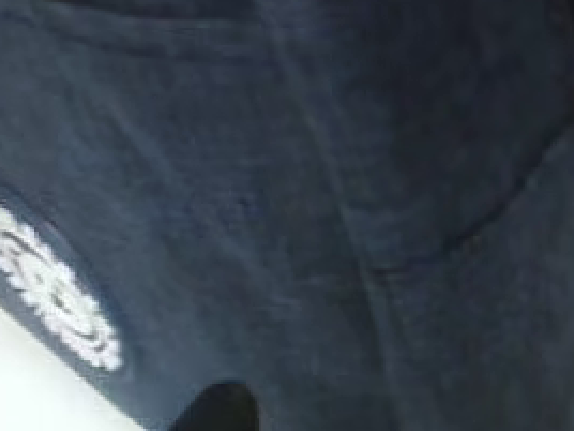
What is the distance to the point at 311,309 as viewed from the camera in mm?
143

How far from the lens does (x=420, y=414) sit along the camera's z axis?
0.144 m

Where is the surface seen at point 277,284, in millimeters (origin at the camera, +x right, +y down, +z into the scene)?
(-1, 9, 144)

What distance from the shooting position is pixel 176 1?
0.122 meters

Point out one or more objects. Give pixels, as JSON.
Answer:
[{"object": "round white logo", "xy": [50, 284]}]

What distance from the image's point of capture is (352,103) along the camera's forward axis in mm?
117

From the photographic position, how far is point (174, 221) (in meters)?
0.153

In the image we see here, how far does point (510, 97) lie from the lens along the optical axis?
0.420 feet

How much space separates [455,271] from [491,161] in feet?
0.049

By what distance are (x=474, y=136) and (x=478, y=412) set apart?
0.044 metres

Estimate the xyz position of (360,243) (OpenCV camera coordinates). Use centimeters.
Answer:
(0.9, 0.3, 12.9)

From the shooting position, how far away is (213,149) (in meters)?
0.134

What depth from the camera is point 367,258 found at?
130mm
